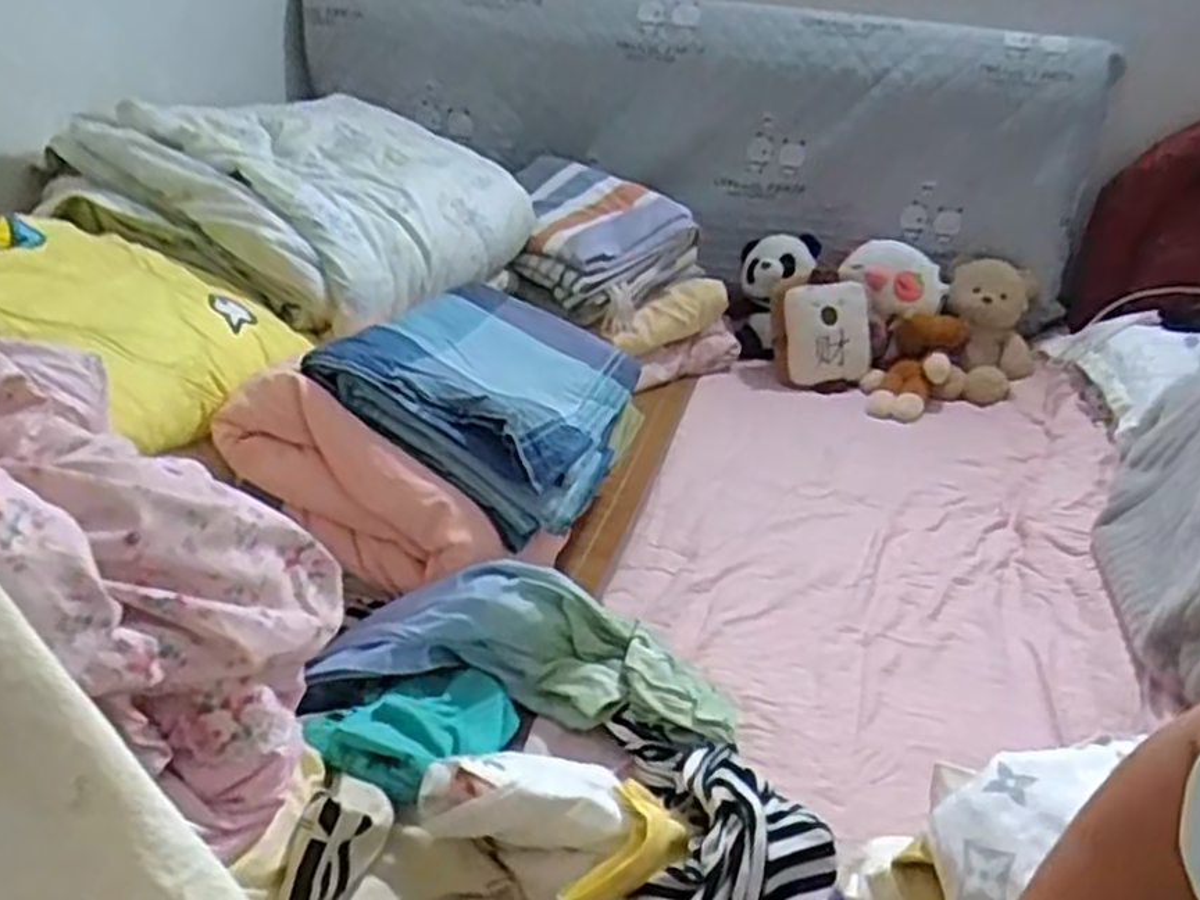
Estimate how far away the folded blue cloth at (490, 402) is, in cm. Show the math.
Edge pixels: (341, 337), (566, 530)
Actual size ≈ 32.9 cm
Size in pixels = sqrt((566 - 341)^2 + (530 - 337)^2) = 296 px
Focal length ≈ 980 px
Distance = focal length * actual size / size in pixels = 980 * 32.9 / 296 = 108.9 cm
